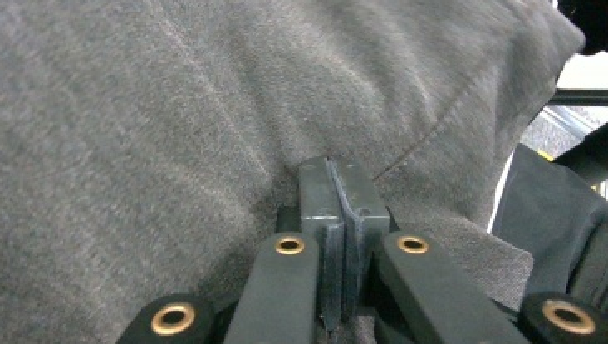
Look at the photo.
Input: how much further is point (235, 178) than point (349, 235) from the cam
Use centimetres. Tell me briefly.
Output: Around 2.9 cm deeper.
Input: Which is farther out, point (462, 283) or the grey cloth near (155, 88)? Tell me briefly.
Output: The farther one is the grey cloth near (155, 88).
Input: Tell me how far it is between the grey cloth near (155, 88) and point (259, 110). Use centimetres. Tell me briefly.
Output: About 3.5 cm.
